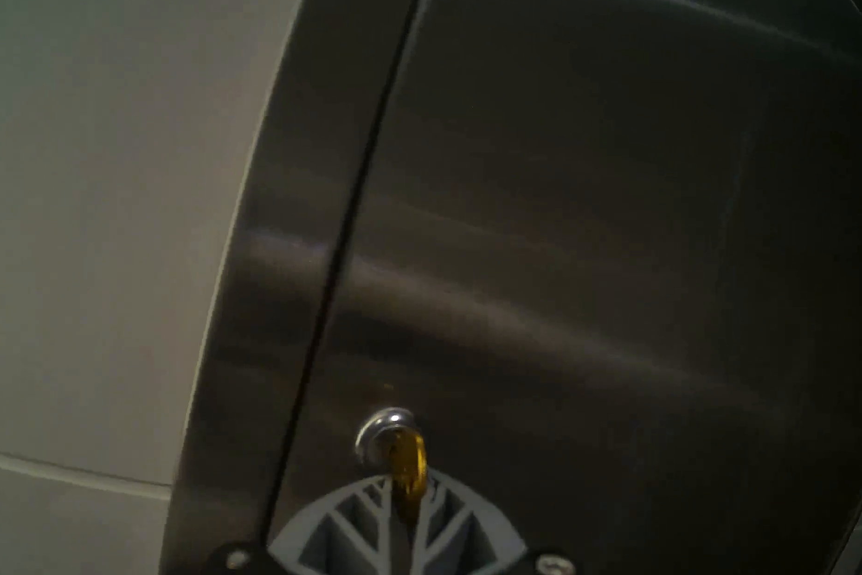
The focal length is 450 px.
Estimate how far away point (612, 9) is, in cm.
10.1
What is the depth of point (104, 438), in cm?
9.1
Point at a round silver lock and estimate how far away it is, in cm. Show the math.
Pixel: (381, 432)
Opposite edges: (358, 461), (404, 408)
Apparent size = sqrt((404 - 358)**2 + (461 - 408)**2) = 70 px
Actual size ~ 1.8 cm
Depth = focal length * actual size / apparent size = 450 * 1.8 / 70 = 11.6 cm
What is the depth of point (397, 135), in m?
0.10
